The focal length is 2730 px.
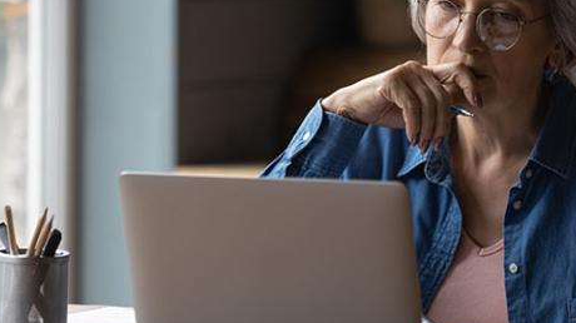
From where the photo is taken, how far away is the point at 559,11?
4082 mm

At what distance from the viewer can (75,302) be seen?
21.1ft

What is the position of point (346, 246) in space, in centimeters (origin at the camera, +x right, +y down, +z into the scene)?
(6, 9, 299)

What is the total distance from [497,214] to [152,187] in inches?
41.9

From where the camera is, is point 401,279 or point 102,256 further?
point 102,256

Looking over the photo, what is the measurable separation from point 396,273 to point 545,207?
3.31 ft

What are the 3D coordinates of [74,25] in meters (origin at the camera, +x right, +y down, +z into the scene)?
(-0.50, -0.32, 6.45)

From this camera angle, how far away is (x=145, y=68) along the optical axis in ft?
20.7

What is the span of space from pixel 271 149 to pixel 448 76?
113 inches

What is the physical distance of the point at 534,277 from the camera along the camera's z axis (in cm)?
390

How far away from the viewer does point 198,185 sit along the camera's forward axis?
3058 mm

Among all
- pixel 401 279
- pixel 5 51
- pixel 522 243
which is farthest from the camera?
pixel 5 51

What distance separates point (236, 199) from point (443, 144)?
46.3 inches

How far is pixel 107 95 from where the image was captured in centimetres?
644

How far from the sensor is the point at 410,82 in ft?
12.4

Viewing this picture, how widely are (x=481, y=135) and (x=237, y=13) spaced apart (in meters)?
2.40

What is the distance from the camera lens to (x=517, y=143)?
13.5 ft

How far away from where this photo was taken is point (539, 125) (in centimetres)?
416

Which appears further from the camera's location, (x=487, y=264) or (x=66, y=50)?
(x=66, y=50)

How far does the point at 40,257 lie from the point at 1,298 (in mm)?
75

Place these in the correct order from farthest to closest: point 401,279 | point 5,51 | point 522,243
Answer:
point 5,51
point 522,243
point 401,279

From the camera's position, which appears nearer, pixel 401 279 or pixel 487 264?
pixel 401 279

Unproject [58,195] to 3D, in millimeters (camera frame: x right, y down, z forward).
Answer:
(-545, 82, 6480)
